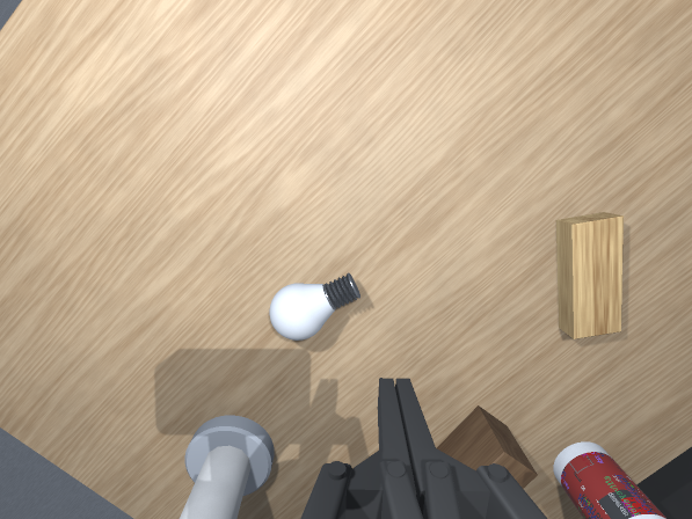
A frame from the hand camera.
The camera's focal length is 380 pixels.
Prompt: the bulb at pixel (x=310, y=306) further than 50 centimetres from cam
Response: Nope.

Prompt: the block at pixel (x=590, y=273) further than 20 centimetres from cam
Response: Yep.

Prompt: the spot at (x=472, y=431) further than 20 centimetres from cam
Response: Yep.

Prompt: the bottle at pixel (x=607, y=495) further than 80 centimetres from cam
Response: Nope.

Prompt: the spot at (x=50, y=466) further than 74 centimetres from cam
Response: Yep.

